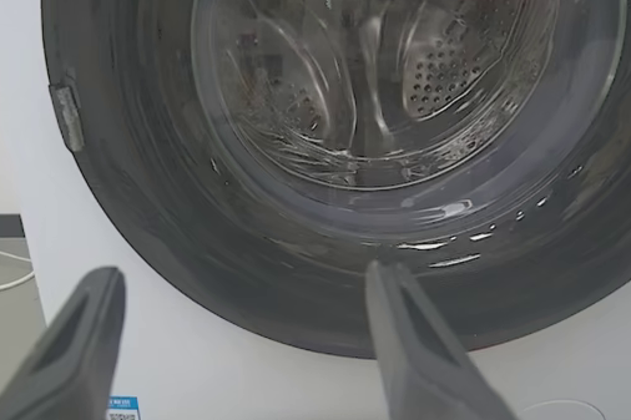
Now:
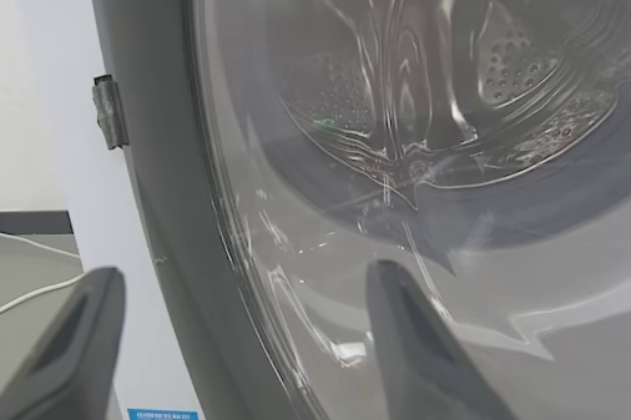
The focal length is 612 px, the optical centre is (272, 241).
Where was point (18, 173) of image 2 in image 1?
out of view
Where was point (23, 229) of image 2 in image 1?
out of view
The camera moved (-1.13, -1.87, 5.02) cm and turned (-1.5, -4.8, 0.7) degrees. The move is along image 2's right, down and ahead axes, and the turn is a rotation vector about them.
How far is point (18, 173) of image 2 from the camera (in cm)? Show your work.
Match in image 1: out of view, so can't triangulate
Estimated depth ~ 114.9 cm
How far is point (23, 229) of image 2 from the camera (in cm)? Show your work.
Match in image 1: out of view, so can't triangulate
Estimated depth ~ 121.9 cm
